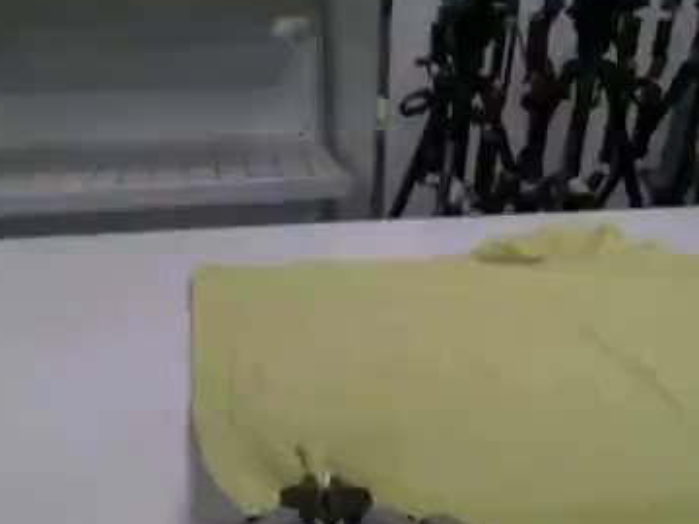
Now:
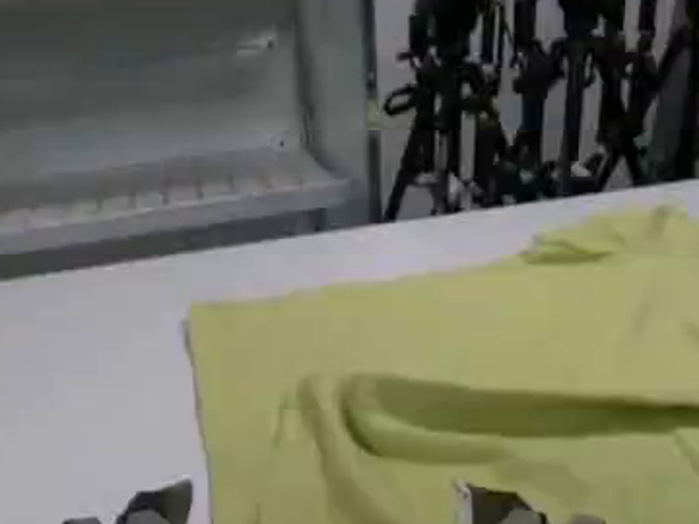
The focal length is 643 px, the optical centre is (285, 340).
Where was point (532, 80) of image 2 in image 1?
[540, 97]
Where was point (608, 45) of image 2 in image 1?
[619, 70]
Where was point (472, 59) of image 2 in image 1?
[485, 71]
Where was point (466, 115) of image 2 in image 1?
[473, 124]
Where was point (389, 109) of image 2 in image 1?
[404, 110]
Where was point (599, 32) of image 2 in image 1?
[610, 56]
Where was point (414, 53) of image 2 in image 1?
[432, 59]
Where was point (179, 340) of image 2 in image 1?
[180, 300]
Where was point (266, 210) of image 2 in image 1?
[277, 196]
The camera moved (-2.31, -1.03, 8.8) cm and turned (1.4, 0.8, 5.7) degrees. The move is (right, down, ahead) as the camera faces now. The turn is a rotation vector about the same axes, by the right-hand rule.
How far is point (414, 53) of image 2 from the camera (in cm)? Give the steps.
In image 1: (432, 59)
Lens distortion: small
Corrected for the turn = (432, 59) rotated by (-1.4, -0.8, -5.7) degrees = (394, 66)
Shift in x = 394 - 414 = -20 px
Pixels from centre = 394 - 285 = 109 px
Depth = (focal length * move right - pixels from centre * move ahead) / shift = (643 * (-2.31) - 109 * 8.8) / (-20) = (-1485.33 - 959.2) / (-20) = -2444.53 / (-20) = 122.2 cm
